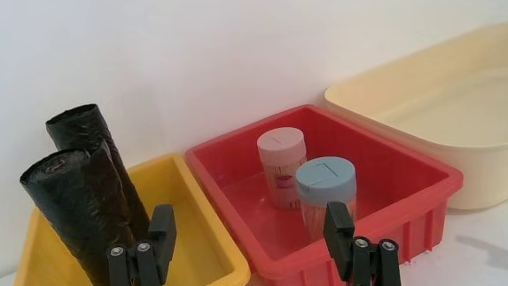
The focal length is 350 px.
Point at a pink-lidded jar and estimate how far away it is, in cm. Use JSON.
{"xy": [281, 146], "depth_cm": 35.6}
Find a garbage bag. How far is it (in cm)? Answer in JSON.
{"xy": [73, 185], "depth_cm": 22.1}
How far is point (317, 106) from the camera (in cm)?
48.9
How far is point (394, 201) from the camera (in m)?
0.34
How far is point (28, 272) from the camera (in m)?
0.31
